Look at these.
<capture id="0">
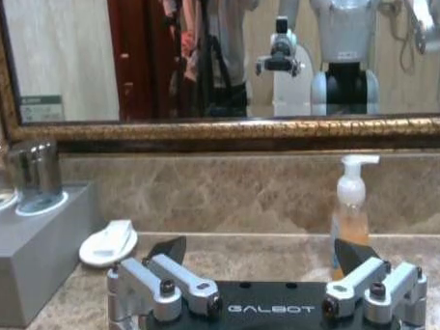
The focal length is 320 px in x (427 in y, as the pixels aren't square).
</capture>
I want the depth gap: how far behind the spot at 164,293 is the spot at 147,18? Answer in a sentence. The depth gap between the spot at 164,293 and the farther spot at 147,18 is 147.3 centimetres.
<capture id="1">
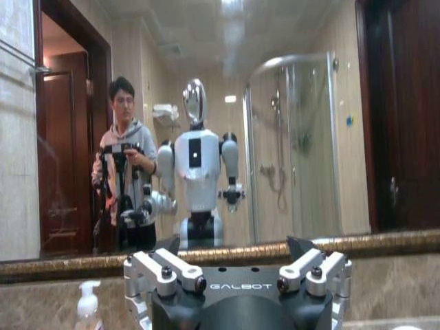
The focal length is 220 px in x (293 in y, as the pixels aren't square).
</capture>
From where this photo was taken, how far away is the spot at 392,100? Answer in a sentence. Along the camera's viewing axis, the spot at 392,100 is 135.8 centimetres out.
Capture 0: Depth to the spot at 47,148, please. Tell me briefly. The depth of the spot at 47,148 is 50.3 centimetres.
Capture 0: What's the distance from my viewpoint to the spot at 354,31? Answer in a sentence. The photo places the spot at 354,31 at a depth of 92.1 centimetres.
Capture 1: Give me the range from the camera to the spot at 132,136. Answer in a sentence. Along the camera's viewing axis, the spot at 132,136 is 154.3 centimetres out.
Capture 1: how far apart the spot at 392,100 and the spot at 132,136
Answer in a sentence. The segment joining the spot at 392,100 and the spot at 132,136 has a length of 167.0 centimetres.
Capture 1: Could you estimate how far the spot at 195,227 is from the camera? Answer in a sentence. The estimated depth of the spot at 195,227 from the camera is 118.6 centimetres.
